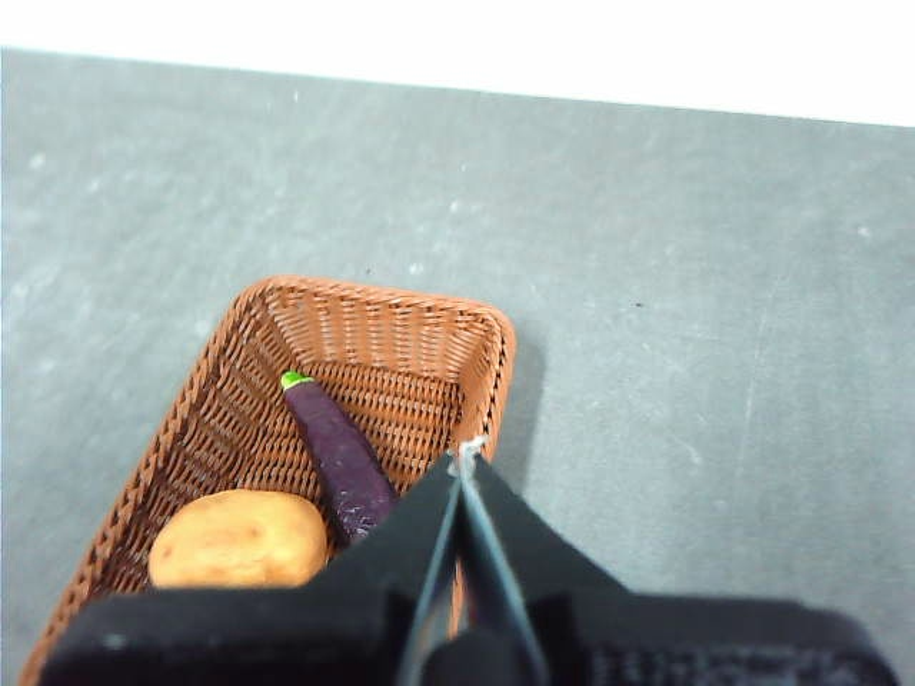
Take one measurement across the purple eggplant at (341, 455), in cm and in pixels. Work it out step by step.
Actual span ≈ 3.3 cm
Edge pixels: (316, 465), (371, 444)
Apparent span = √((371 - 316)² + (465 - 444)²) = 59 px
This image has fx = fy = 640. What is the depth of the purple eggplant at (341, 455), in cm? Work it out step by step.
Distance = focal length × actual span / apparent span = 640 × 3.3 / 59 = 35.8 cm
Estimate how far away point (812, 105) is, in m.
0.645
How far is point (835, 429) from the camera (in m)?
0.437
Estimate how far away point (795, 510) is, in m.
0.402
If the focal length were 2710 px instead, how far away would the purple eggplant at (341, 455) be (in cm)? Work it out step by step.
Distance = focal length × actual span / apparent span = 2710 × 3.3 / 59 = 151.6 cm
